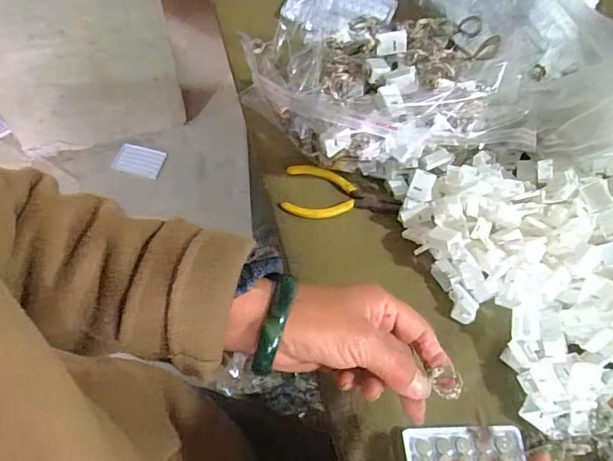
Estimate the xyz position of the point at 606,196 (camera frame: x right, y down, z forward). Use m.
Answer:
(0.267, -0.030, 0.409)

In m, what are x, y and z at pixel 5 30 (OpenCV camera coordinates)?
(-0.625, -0.414, 0.954)

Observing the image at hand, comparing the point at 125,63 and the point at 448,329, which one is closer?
the point at 448,329

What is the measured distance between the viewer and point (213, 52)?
1.43 m

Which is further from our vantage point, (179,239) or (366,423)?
(366,423)

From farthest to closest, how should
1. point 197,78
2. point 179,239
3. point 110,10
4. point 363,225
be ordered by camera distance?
point 197,78 → point 110,10 → point 363,225 → point 179,239

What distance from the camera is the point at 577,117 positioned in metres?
0.39

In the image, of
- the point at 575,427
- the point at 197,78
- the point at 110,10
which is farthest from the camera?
the point at 197,78

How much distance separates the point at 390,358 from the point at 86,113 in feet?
3.68

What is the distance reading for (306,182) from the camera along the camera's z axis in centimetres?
46.1

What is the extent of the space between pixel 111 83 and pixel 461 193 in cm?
98.7

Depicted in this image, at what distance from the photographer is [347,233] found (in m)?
0.44

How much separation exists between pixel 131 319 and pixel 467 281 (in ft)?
0.90

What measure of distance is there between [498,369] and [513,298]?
0.06 metres

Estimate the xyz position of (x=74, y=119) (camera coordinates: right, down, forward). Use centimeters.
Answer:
(-58.4, -28.0, 115.7)

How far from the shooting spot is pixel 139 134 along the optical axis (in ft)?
4.30

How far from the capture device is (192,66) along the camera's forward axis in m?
1.44

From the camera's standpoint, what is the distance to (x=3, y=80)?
102.5cm

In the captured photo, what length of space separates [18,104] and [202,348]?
108.6 centimetres

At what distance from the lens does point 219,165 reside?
4.574ft

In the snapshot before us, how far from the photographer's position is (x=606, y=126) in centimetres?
36.9

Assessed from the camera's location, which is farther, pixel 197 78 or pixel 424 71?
pixel 197 78

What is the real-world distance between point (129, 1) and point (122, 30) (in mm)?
72
